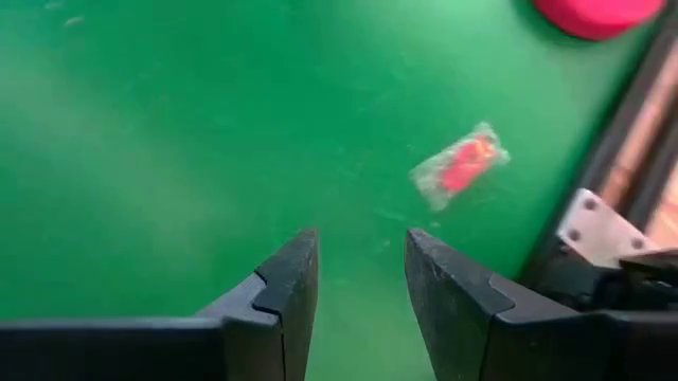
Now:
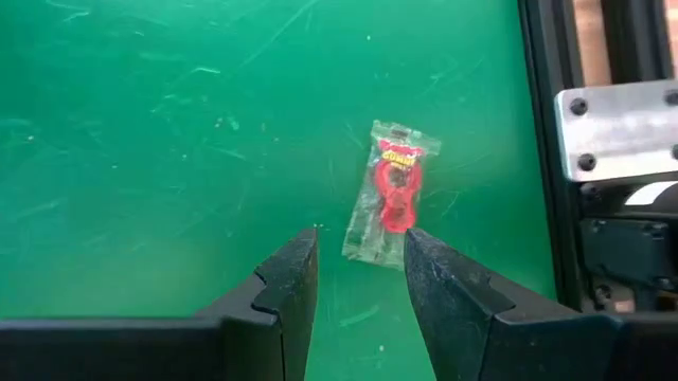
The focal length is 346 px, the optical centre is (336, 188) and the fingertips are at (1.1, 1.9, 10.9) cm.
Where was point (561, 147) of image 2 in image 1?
[567, 216]
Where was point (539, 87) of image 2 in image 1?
[577, 174]
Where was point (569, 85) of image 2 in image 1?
[593, 187]
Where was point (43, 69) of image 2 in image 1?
out of view
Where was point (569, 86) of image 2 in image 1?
[593, 188]
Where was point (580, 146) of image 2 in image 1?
[576, 225]
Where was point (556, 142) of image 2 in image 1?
[564, 213]
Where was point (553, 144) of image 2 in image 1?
[561, 214]
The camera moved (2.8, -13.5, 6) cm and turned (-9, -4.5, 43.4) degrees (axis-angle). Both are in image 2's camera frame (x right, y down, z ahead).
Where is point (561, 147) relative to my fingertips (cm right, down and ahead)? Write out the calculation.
In image 1: (567, 216)
Lens distortion: small
With the camera's turn undone = (567, 216) rotated by (9, 4.5, -43.4) degrees = (547, -27)
Parallax in y = -27 − 147 = -174 px
Pixels from centre = -27 − 188 = -215 px
Depth = (focal length × move down − pixels from centre × move ahead) ÷ parallax = (346 × (-13.5) − (-215) × 6) ÷ (-174) = (-4671 − (-1290)) ÷ (-174) = -3381 ÷ (-174) = 19.4 cm
Right of the camera ≈ 12.8 cm
Down from the camera ≈ -2.3 cm
Offset = (right, down, depth) − fingertips = (12.8, -2.3, 19.4) − (1.1, 1.9, 10.9) = (11.7, -4.2, 8.5) cm
If I closed now, would that point be between the fingertips? no
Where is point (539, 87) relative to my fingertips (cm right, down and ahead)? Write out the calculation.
In image 1: (577, 174)
Lens distortion: small
With the camera's turn undone = (577, 174) rotated by (9, 4.5, -43.4) degrees = (526, -72)
Parallax in y = -72 − 87 = -159 px
Pixels from centre = -72 − 188 = -260 px
Depth = (focal length × move down − pixels from centre × move ahead) ÷ parallax = (346 × (-13.5) − (-260) × 6) ÷ (-159) = (-4671 − (-1560)) ÷ (-159) = -3111 ÷ (-159) = 19.6 cm
Right of the camera ≈ 11.7 cm
Down from the camera ≈ -5.8 cm
Offset = (right, down, depth) − fingertips = (11.7, -5.8, 19.6) − (1.1, 1.9, 10.9) = (10.6, -7.7, 8.7) cm
If I closed now, would that point be between the fingertips? no
